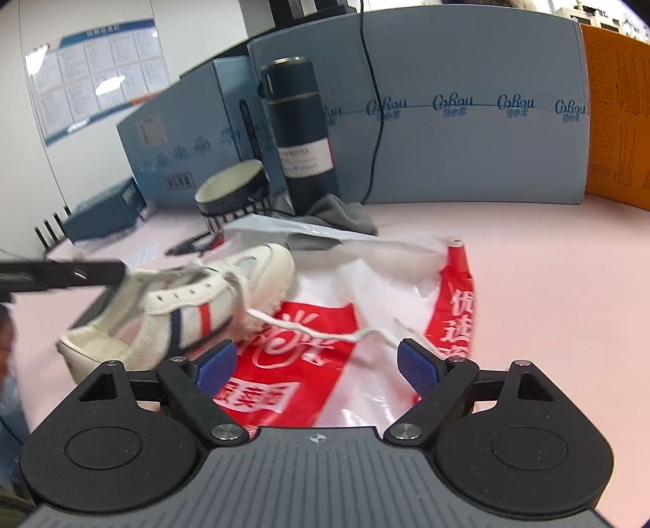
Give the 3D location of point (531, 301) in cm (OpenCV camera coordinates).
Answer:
(19.2, 2.6, 21.7)

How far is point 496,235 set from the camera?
30.8 cm

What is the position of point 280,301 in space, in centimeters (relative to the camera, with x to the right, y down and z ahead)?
(-3.2, 2.8, 28.2)

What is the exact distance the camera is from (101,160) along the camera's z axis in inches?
66.36

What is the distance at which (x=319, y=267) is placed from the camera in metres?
0.311

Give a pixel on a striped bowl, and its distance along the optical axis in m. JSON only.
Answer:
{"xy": [231, 198], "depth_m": 0.393}

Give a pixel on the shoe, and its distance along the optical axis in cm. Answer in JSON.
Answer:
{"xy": [194, 300], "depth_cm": 21.9}

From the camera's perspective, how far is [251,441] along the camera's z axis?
5.3cm

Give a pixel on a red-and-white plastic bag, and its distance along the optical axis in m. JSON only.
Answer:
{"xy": [308, 365], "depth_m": 0.220}

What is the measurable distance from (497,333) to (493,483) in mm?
204

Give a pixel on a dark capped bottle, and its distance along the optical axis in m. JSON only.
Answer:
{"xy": [300, 137], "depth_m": 0.332}

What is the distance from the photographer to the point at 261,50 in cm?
34.2

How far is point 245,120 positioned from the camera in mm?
472

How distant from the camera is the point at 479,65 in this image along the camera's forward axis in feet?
0.893

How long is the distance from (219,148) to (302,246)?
0.297m

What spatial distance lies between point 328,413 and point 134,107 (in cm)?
254.3

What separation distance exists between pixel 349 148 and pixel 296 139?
3.87 inches

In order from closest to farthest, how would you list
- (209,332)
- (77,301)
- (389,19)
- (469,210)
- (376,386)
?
(376,386), (209,332), (389,19), (469,210), (77,301)

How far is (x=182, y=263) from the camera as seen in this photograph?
1.390 feet

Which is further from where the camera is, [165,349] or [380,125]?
[380,125]

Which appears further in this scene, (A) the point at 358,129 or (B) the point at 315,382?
(A) the point at 358,129
